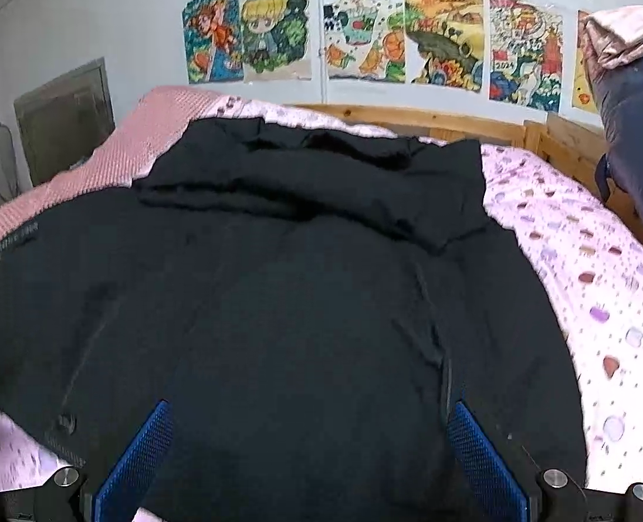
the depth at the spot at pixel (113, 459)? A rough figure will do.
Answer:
~7 cm
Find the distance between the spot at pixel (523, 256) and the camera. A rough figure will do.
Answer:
~30 cm
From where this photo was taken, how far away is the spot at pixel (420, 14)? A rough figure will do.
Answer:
~93 cm
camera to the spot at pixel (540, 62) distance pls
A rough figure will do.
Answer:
~89 cm
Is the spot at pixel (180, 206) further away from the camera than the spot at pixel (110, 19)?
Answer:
no
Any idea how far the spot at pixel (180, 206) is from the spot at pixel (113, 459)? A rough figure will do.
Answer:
~35 cm
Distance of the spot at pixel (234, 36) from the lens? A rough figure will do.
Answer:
~111 cm
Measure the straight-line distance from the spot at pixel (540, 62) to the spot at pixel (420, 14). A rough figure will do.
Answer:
~42 cm
